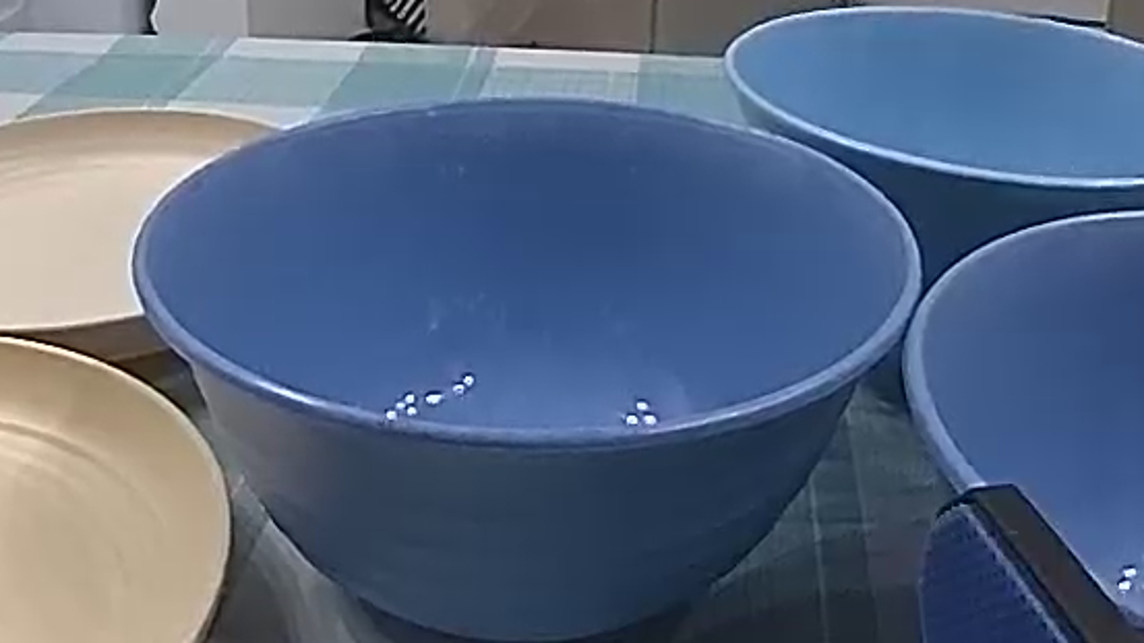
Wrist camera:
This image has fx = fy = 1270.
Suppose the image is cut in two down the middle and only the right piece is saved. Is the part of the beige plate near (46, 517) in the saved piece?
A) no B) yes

A) no

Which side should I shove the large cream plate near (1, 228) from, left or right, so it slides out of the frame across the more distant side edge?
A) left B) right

A) left

